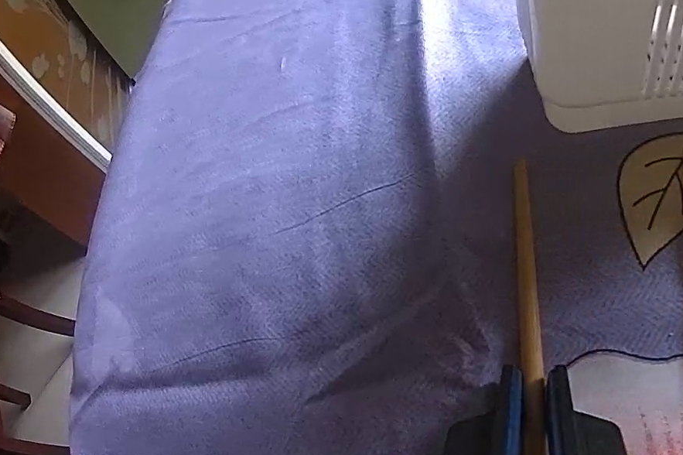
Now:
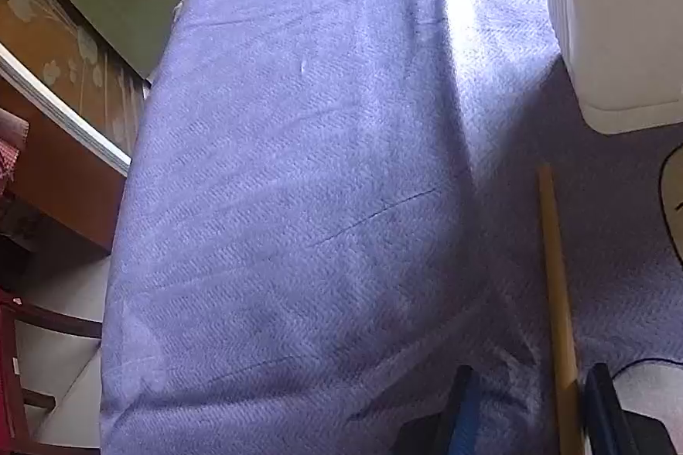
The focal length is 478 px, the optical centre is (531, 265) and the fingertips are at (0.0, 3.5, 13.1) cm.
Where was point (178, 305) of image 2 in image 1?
[149, 288]
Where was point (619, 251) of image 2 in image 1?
[575, 244]
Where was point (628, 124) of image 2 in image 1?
[590, 122]
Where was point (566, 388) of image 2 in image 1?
[532, 382]
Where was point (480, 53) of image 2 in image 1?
[452, 54]
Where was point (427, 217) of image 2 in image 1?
[391, 208]
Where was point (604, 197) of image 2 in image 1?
[563, 192]
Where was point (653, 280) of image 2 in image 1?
[608, 273]
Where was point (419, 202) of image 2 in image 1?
[384, 193]
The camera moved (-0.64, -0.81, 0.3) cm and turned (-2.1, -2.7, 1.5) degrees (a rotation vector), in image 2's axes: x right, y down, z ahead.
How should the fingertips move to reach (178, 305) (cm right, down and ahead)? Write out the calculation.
Same point in image 1: (149, 288)
Lens distortion: noticeable, but triangulation still works here
With the camera's turn undone = (149, 288) rotated by (2.1, 2.7, -1.5) degrees = (186, 279)
Disparity in y = 279 − 305 = -26 px
Pixels from centre = 279 − 265 = 14 px
Depth = (focal length × move down − pixels from centre × move ahead) / disparity = (478 × (-0.81) − 14 × 0.3) / (-26) = (-387.18 − 4.2) / (-26) = -391.38 / (-26) = 15.1 cm
Right of the camera ≈ -14.0 cm
Down from the camera ≈ 1.6 cm
Offset = (right, down, depth) − fingertips = (-14.0, 1.6, 15.1) − (0.0, 3.5, 13.1) = (-14.0, -1.9, 2.0) cm
Between the fingers? no
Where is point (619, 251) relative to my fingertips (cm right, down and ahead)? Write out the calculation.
Same point in image 1: (575, 244)
Lens distortion: small
With the camera's turn undone = (575, 244) rotated by (2.1, 2.7, -1.5) degrees = (597, 225)
Disparity in y = 225 − 251 = -26 px
Pixels from centre = 225 − 265 = -40 px
Depth = (focal length × move down − pixels from centre × move ahead) / disparity = (478 × (-0.81) − (-40) × 0.3) / (-26) = (-387.18 − (-12)) / (-26) = -375.18 / (-26) = 14.4 cm
Right of the camera = (x − centre x) × depth / focal length = (619 − 531) × 14.4 / 478 = 2.7 cm
Down from the camera = (y − centre y) × depth / focal length = (251 − 265) × 14.4 / 478 = -0.4 cm
Offset = (right, down, depth) − fingertips = (2.7, -0.4, 14.4) − (0.0, 3.5, 13.1) = (2.7, -3.9, 1.3) cm
Between the fingers? no
